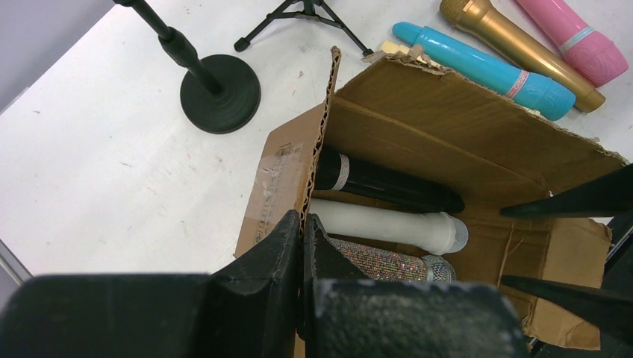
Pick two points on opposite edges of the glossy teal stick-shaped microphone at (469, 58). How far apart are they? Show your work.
Real size ≈ 23.1 cm
Edge pixels: (399, 23), (569, 109)
Apparent size = √((569 − 399)² + (109 − 23)²) = 191 px
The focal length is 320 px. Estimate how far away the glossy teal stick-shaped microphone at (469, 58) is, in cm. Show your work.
Distance = focal length × real size / apparent size = 320 × 23.1 / 191 = 38.7 cm
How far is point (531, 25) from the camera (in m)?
0.431
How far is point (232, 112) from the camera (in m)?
0.428
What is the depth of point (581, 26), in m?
0.393
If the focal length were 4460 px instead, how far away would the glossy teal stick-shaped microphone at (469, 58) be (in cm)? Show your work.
Distance = focal length × real size / apparent size = 4460 × 23.1 / 191 = 539.4 cm
